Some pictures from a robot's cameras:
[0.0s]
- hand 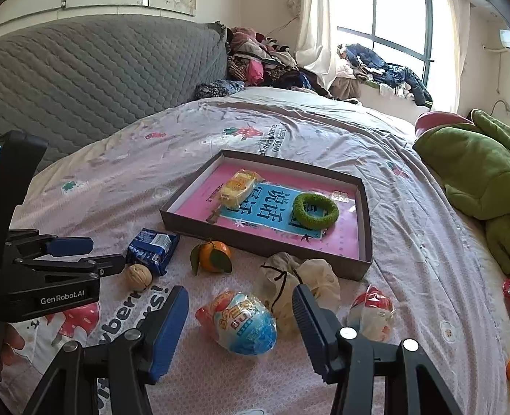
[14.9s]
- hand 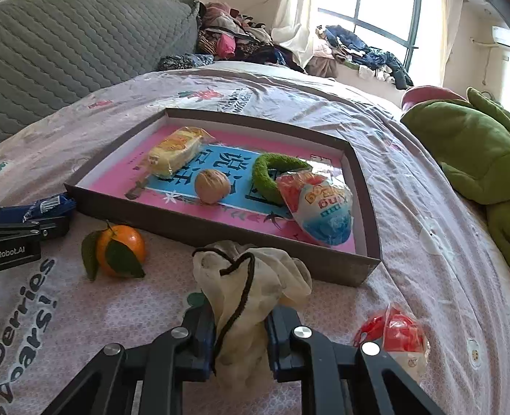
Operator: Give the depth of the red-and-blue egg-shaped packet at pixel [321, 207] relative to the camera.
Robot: About 15.9 cm.
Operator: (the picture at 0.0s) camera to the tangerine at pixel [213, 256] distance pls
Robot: It's 24.6 cm away.
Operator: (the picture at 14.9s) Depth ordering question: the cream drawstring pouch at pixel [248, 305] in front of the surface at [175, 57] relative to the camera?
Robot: Yes
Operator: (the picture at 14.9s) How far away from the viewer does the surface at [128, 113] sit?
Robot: The depth is 37.5 cm.
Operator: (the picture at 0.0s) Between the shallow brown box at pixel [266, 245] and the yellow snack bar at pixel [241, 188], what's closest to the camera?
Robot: The shallow brown box is nearer.
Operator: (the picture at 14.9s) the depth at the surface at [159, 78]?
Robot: Around 63.0 cm.
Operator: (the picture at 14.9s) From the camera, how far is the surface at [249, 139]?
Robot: Looks like 32.2 cm.
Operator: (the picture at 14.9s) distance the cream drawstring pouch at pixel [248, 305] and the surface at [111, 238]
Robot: Around 10.6 cm.
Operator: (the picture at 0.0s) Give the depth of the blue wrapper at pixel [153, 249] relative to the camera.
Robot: About 25.4 cm from the camera.
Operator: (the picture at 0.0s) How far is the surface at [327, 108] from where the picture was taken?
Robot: Estimated at 110.7 cm.
